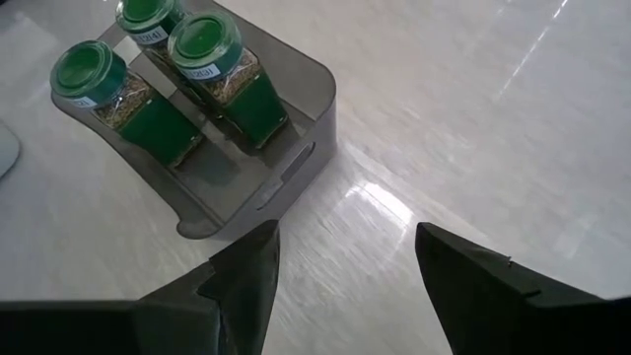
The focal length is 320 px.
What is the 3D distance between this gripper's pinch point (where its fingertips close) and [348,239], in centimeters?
14.7

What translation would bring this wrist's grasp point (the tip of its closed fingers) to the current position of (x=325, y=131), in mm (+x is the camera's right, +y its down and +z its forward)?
(-4, -52, 119)

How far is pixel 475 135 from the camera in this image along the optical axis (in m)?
0.26

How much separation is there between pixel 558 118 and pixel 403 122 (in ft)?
0.40

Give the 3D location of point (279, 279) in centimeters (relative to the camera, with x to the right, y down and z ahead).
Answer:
(-2.9, 7.9, 25.2)

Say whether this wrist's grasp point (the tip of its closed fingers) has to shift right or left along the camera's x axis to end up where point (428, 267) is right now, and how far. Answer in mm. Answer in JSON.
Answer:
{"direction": "right", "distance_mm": 23}

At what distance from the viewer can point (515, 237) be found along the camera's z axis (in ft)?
0.76

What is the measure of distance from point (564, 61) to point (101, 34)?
50.9 cm

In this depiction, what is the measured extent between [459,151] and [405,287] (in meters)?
0.12

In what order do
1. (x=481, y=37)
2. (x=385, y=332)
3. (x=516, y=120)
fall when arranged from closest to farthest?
(x=385, y=332) < (x=516, y=120) < (x=481, y=37)

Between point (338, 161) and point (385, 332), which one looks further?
point (338, 161)

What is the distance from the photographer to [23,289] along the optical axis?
11.41 inches

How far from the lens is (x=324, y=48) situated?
1.062ft

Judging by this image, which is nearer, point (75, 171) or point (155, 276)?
point (155, 276)

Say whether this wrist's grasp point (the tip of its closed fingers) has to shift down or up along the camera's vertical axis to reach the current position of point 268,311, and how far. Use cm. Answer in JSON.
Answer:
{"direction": "down", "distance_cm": 1.9}

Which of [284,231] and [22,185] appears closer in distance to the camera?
[284,231]

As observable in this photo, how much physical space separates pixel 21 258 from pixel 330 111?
0.33 m

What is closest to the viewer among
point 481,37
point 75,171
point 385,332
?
point 385,332

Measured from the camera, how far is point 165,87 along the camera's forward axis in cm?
31.7

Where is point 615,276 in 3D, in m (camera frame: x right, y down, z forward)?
(0.199, 0.065, 0.210)

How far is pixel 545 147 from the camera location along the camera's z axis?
248mm

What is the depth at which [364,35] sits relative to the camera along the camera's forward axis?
320 mm

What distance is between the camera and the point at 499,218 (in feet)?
0.78

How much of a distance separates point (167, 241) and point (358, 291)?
17.2 centimetres

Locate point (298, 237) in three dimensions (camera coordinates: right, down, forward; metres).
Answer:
(-0.015, 0.047, 0.261)

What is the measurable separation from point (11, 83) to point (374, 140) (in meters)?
0.46

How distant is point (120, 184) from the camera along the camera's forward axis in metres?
0.31
